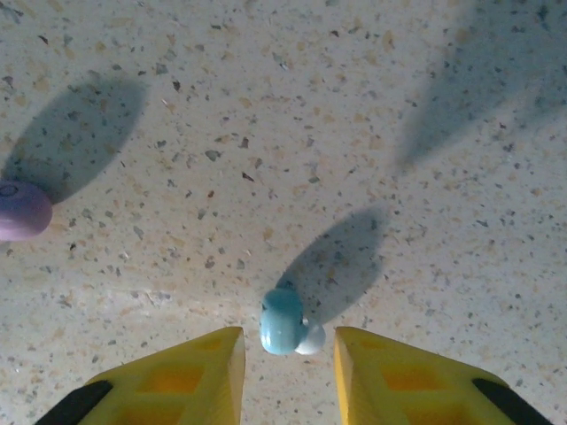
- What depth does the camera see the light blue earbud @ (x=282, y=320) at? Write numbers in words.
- eleven centimetres
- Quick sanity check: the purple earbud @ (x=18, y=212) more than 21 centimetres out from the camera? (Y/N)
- N
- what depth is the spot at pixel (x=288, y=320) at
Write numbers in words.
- eleven centimetres
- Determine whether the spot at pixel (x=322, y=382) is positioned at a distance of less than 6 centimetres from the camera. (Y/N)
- N
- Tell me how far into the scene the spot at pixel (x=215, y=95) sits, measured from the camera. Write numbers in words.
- ten centimetres
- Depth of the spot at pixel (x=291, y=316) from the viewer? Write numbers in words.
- eleven centimetres
